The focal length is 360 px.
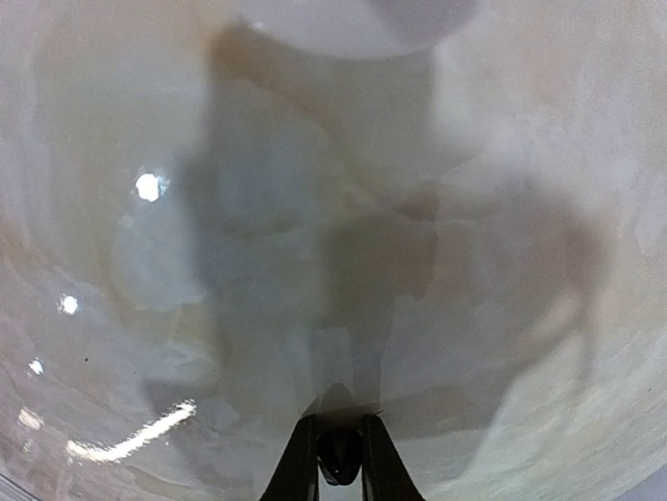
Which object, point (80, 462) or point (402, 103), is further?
point (80, 462)

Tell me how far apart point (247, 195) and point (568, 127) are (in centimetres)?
6.4

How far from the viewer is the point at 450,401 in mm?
93

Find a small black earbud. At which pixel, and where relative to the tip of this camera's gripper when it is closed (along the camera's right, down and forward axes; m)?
[340, 458], offset (0.000, 0.005, -0.006)

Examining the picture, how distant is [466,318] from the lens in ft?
0.26

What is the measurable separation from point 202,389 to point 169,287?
1.33 inches

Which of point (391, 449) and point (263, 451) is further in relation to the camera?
point (263, 451)

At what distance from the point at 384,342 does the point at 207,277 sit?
42 millimetres

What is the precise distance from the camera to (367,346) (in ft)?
0.26

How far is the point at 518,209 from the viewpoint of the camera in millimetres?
65

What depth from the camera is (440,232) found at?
0.220ft

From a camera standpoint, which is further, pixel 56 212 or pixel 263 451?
pixel 263 451

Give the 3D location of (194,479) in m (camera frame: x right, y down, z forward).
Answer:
(-0.057, 0.093, 0.116)

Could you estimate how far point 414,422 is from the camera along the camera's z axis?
0.10 metres

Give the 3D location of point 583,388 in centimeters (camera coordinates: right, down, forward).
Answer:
(8.9, 5.0, 9.9)

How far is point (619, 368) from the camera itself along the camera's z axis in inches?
3.80

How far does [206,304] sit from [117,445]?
9.0cm

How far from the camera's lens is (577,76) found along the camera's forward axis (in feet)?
0.17
